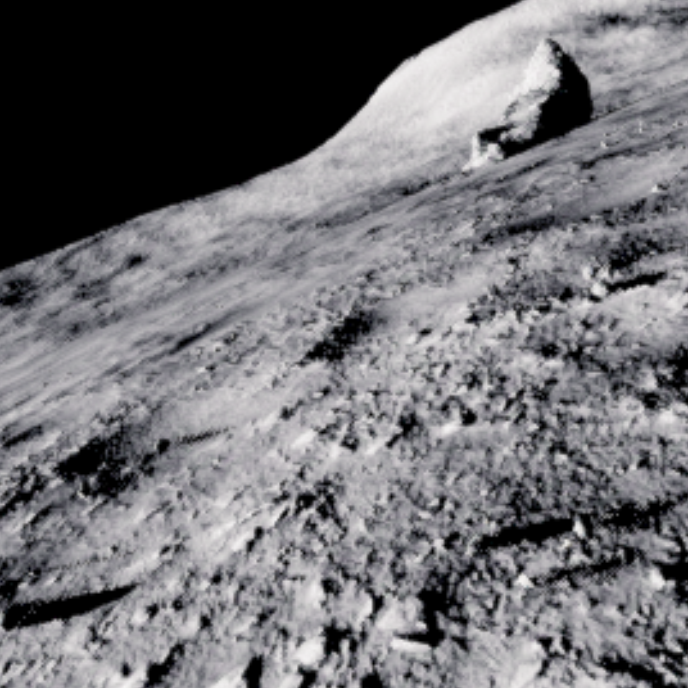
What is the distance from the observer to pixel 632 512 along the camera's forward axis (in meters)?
1.22

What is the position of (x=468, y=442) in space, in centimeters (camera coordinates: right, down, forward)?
(26, 19, 174)

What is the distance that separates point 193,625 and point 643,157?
4.05m

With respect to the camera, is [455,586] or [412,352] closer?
[455,586]

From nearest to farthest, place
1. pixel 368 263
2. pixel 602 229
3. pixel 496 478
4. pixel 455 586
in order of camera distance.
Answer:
pixel 455 586, pixel 496 478, pixel 602 229, pixel 368 263

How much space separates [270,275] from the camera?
29.5 ft

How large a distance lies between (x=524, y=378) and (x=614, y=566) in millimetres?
840

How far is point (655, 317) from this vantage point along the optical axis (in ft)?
6.26

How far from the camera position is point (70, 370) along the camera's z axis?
25.4 ft

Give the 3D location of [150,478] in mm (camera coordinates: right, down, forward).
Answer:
(-572, 382, 2640)

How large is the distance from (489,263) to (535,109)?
14539mm

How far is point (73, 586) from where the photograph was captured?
2052 mm

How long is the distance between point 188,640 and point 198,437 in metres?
1.36

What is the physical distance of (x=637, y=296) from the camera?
2.11 meters

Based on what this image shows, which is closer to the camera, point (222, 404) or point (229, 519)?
point (229, 519)

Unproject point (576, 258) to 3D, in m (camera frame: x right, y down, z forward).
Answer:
(0.82, -0.31, 2.81)

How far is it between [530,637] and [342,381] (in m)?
1.64

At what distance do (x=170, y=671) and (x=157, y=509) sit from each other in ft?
2.90

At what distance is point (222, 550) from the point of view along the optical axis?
1.83 m

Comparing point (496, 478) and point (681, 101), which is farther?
point (681, 101)

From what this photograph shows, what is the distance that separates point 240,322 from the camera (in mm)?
5166

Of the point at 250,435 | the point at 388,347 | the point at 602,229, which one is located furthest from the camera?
the point at 602,229

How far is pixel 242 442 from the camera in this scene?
254 cm
